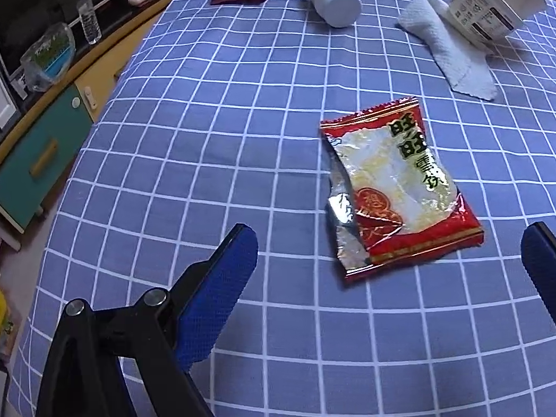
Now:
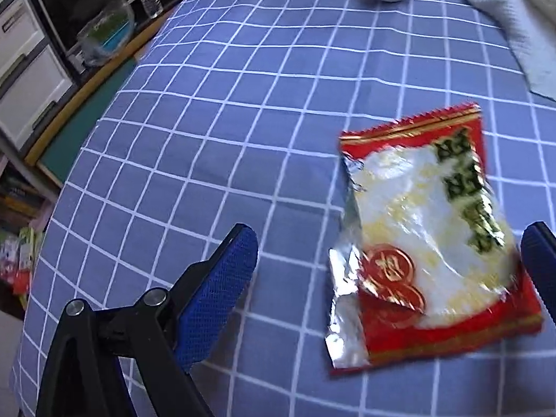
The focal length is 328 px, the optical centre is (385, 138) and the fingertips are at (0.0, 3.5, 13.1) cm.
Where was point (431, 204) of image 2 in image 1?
[392, 162]
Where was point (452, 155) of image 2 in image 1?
[402, 130]
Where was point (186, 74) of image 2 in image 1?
[179, 84]
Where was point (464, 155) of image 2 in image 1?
[410, 129]
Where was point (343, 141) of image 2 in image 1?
[323, 126]
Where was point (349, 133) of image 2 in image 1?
[326, 122]
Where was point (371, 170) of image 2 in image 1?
[348, 144]
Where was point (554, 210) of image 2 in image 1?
[477, 166]
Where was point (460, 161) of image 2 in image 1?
[408, 133]
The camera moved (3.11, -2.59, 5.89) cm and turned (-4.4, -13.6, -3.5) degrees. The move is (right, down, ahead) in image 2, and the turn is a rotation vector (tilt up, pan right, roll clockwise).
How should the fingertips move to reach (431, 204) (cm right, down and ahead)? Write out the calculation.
Match in image 1: (392, 162)
Lens distortion: small
Without the rotation = (392, 162) rotated by (4.4, 13.6, 3.5) degrees = (471, 140)
Disparity in y = 140 - 204 = -64 px
Pixels from centre = 140 - 138 = 2 px
Depth = (focal length * move down - pixels from centre * move ahead) / disparity = (328 * (-2.59) - 2 * 5.89) / (-64) = (-849.52 - 11.78) / (-64) = -861.3 / (-64) = 13.5 cm
Right of the camera = (x - centre x) * depth / focal length = (431 - 385) * 13.5 / 328 = 1.9 cm
Down from the camera = (y - centre y) * depth / focal length = (204 - 138) * 13.5 / 328 = 2.7 cm
Offset = (right, down, depth) - fingertips = (1.9, 2.7, 13.5) - (0.0, 3.5, 13.1) = (1.9, -0.8, 0.4) cm
If I closed now, would that point be between the fingertips? maybe
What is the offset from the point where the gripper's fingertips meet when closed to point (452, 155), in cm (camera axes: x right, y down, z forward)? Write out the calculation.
Match in image 1: (402, 130)
Lens distortion: small
Without the rotation = (402, 130) rotated by (4.4, 13.6, 3.5) degrees = (484, 107)
Disparity in y = 107 - 155 = -48 px
Pixels from centre = 107 - 138 = -31 px
Depth = (focal length * move down - pixels from centre * move ahead) / disparity = (328 * (-2.59) - (-31) * 5.89) / (-48) = (-849.52 - (-182.59)) / (-48) = -666.93 / (-48) = 13.9 cm
Right of the camera = (x - centre x) * depth / focal length = (452 - 385) * 13.9 / 328 = 2.8 cm
Down from the camera = (y - centre y) * depth / focal length = (155 - 138) * 13.9 / 328 = 0.7 cm
Offset = (right, down, depth) - fingertips = (2.8, 0.7, 13.9) - (0.0, 3.5, 13.1) = (2.8, -2.8, 0.8) cm
If I closed now, would that point be between the fingertips? no
